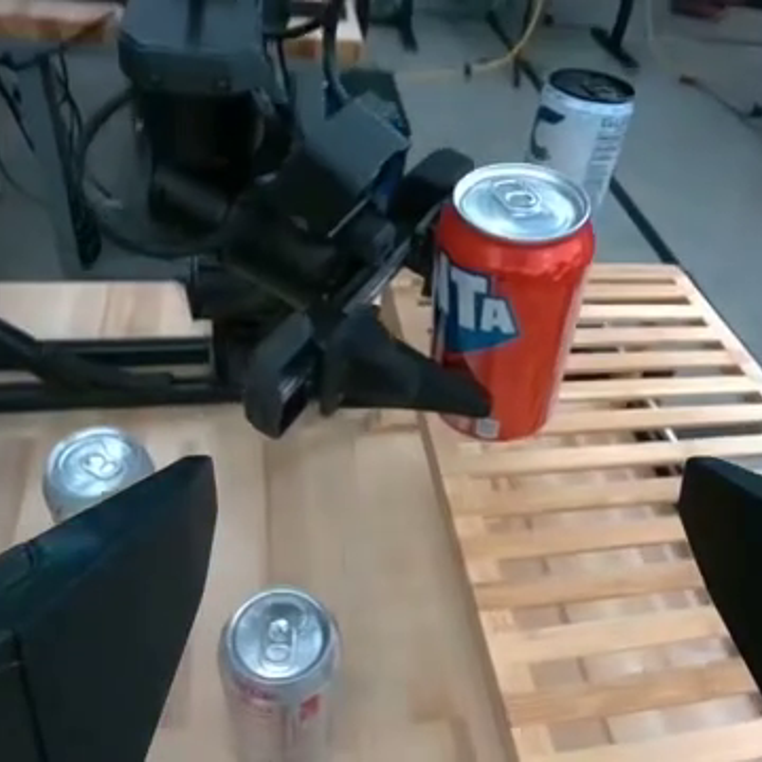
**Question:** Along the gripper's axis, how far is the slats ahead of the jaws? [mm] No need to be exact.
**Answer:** 239mm.

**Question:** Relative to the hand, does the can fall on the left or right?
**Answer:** Right.

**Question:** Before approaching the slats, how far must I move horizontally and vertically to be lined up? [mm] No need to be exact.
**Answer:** 109mm to the right and 149mm down.

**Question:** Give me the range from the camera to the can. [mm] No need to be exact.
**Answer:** 272mm.

